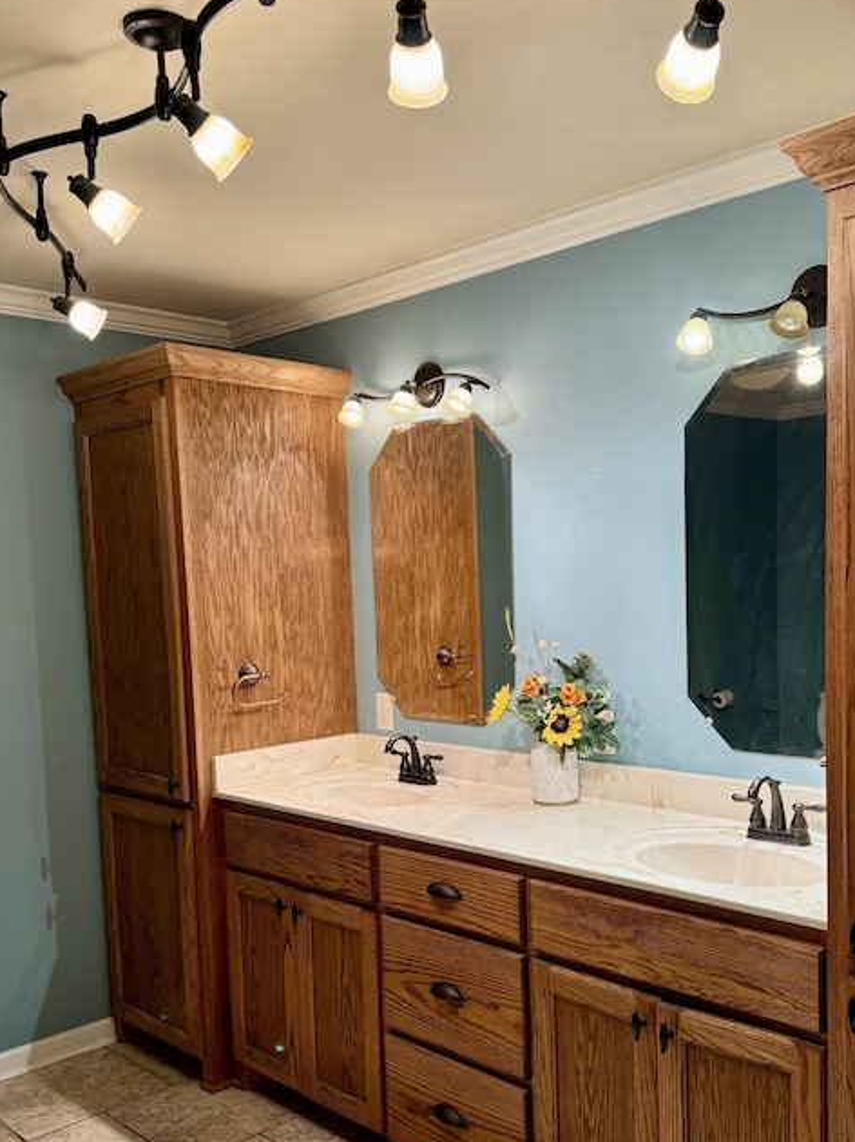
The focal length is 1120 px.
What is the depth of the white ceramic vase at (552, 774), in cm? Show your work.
Edge pixels: (545, 744), (545, 806)
Real span: about 16.0 cm
Span in the image = 806 - 744 = 62 px
Distance = focal length * real span / span in the image = 1120 * 16.0 / 62 = 289.0 cm
